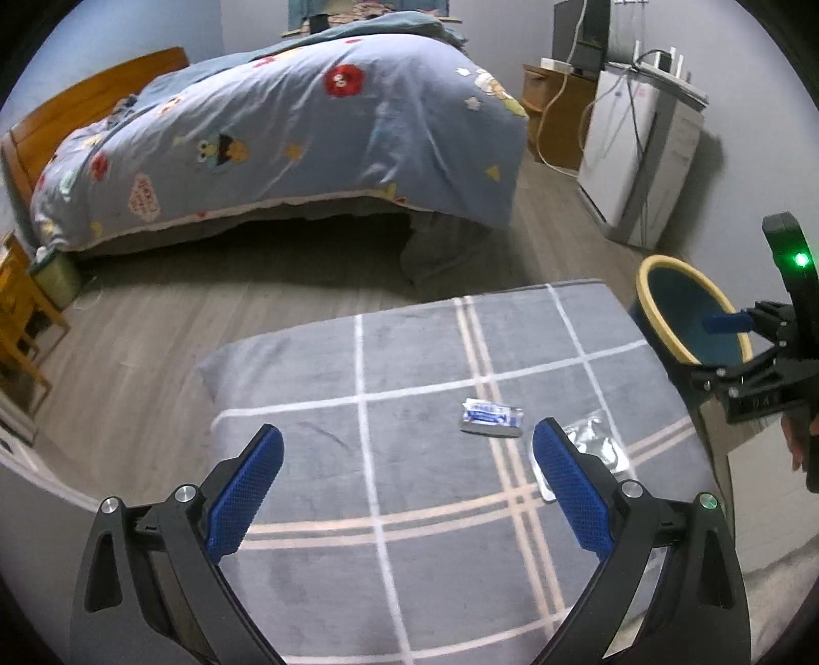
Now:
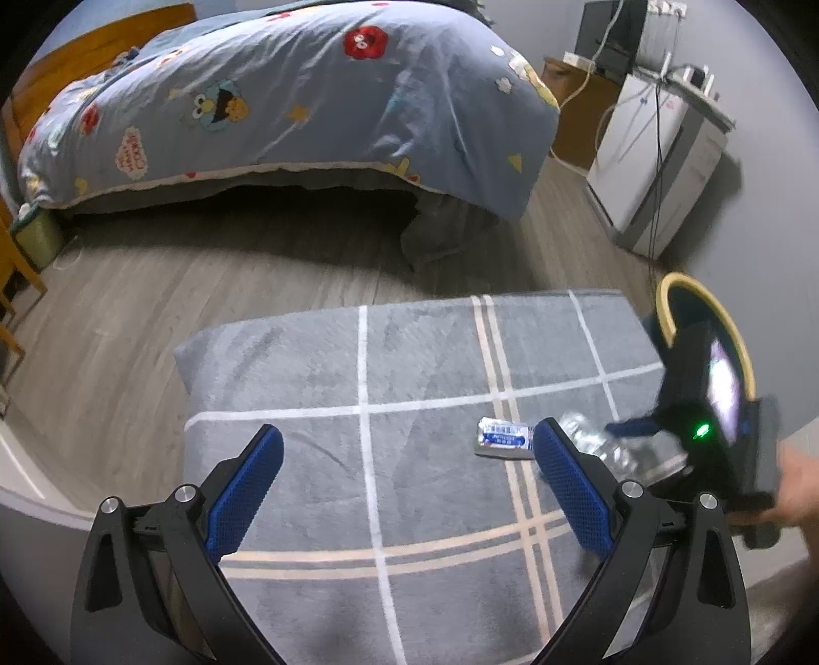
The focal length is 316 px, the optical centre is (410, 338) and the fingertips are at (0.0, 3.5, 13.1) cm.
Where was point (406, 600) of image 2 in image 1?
[402, 565]
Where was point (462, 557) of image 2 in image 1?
[453, 524]
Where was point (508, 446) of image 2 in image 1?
[490, 422]
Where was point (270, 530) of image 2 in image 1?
[281, 504]
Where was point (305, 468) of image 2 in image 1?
[312, 450]
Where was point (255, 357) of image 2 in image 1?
[268, 363]
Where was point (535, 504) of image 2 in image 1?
[520, 474]
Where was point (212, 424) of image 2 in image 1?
[235, 419]
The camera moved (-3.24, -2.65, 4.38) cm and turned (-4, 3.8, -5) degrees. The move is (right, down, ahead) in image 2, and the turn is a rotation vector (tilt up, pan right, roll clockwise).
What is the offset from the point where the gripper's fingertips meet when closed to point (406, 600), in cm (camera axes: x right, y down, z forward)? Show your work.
Match in image 1: (402, 565)
Lens distortion: too large to triangulate
Depth by eye: about 17.1 cm
Right of the camera: about -0.2 cm
Down from the camera: about 19.1 cm
From the fingertips = (right, down, depth) - fingertips = (-0.2, 19.1, 17.1) - (0.0, 3.5, 13.1) = (-0.2, 15.6, 4.0) cm
Between the fingers? no
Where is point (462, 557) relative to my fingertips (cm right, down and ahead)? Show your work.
Match in image 1: (453, 524)
Lens distortion: too large to triangulate
Depth by eye: about 19.4 cm
Right of the camera: about 4.0 cm
Down from the camera: about 16.6 cm
From the fingertips = (right, down, depth) - fingertips = (4.0, 16.6, 19.4) - (0.0, 3.5, 13.1) = (4.0, 13.1, 6.3) cm
Between the fingers? no
